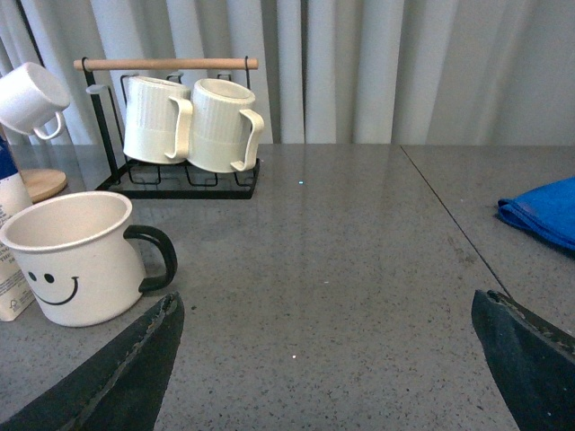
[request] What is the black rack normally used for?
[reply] It is normally used for holding or drying mugs and other dishes.
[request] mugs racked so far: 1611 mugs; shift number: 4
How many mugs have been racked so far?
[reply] So far, 1611 mugs have been racked.
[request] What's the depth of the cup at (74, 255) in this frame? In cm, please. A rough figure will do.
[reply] 26 cm
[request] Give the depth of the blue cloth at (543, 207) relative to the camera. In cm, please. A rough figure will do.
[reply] 42 cm
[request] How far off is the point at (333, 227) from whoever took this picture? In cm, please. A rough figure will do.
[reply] 44 cm
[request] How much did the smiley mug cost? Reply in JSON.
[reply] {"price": null, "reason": "can't tell from the photo"}
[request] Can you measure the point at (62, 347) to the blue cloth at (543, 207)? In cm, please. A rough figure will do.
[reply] 52 cm
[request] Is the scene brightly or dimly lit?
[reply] The scene is fairly brightly and evenly lit.
